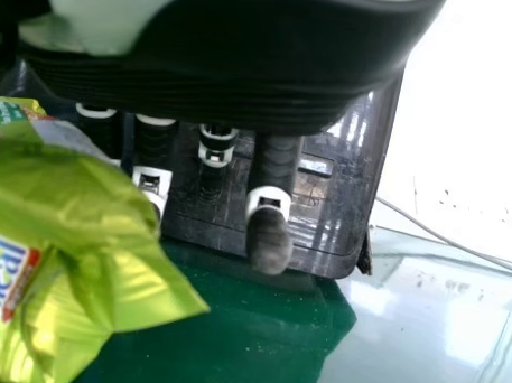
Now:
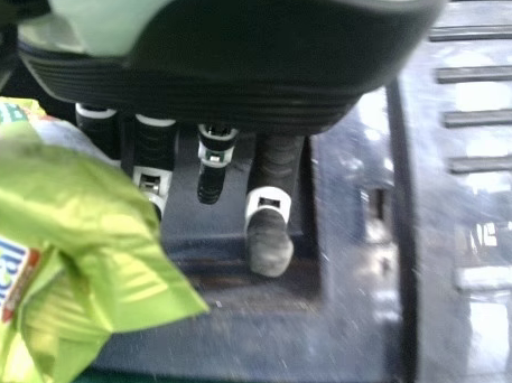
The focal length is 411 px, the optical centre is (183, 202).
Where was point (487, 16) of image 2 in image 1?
out of view
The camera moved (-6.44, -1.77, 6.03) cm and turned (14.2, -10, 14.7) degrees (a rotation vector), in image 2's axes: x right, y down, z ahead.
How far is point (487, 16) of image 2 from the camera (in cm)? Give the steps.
Same point in image 1: out of view, so can't triangulate
Depth: about 13.3 cm
